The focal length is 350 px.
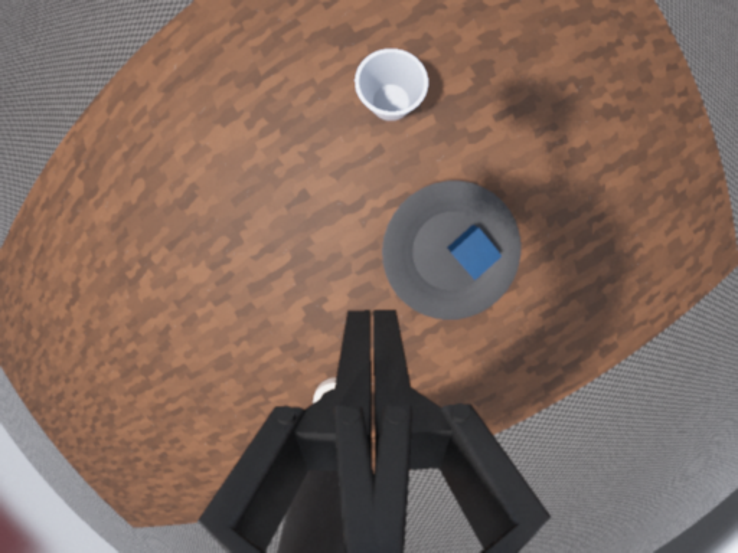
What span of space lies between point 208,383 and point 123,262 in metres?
0.28

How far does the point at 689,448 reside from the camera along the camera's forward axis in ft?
4.91

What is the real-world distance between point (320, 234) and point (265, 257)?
9.4 cm

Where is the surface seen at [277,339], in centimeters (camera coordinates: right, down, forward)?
(-15.1, 10.4, 55.6)

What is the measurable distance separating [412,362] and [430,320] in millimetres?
79

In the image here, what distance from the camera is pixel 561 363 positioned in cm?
54.4

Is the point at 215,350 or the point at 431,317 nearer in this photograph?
the point at 431,317

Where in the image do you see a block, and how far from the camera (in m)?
[474, 251], 0.456 m

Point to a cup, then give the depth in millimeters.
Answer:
(391,82), 426 millimeters

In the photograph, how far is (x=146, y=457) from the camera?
68.4cm

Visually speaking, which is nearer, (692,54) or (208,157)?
(208,157)

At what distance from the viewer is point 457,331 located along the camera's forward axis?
1.756 ft

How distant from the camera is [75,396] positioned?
0.65m

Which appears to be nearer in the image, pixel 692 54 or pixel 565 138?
pixel 565 138

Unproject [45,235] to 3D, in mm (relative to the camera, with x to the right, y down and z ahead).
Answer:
(-715, -91, 530)

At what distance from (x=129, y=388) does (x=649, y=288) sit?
1.08 metres

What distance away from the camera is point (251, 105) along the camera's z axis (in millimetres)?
453

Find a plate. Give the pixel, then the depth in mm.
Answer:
(430, 259), 501 mm

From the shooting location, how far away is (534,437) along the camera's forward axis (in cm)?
145.0

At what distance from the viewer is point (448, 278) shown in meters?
0.51
